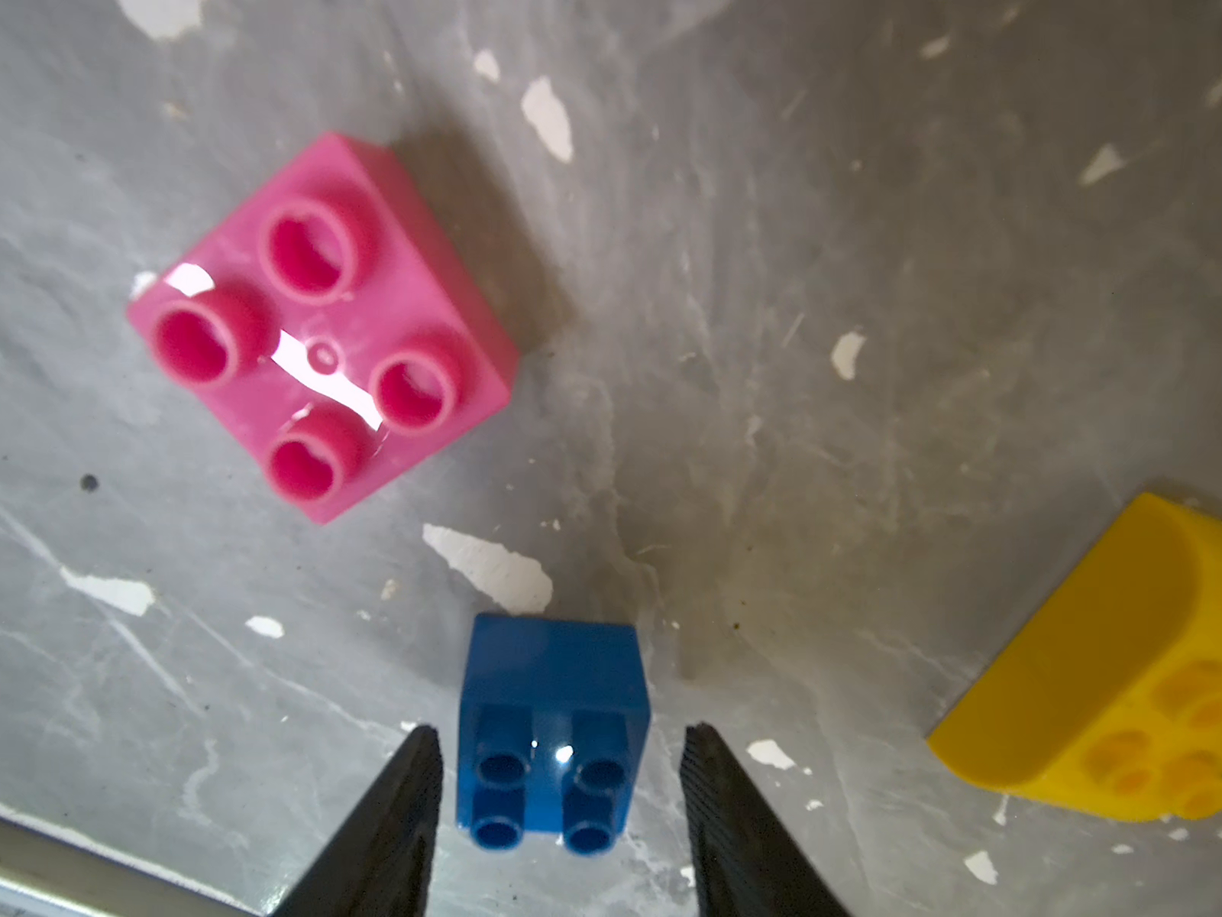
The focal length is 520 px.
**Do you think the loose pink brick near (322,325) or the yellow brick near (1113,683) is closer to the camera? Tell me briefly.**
The loose pink brick, by the look of it.

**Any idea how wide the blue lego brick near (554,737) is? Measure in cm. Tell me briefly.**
Just about 3.2 cm.

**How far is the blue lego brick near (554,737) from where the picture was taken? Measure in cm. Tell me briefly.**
Somewhere near 8.9 cm.

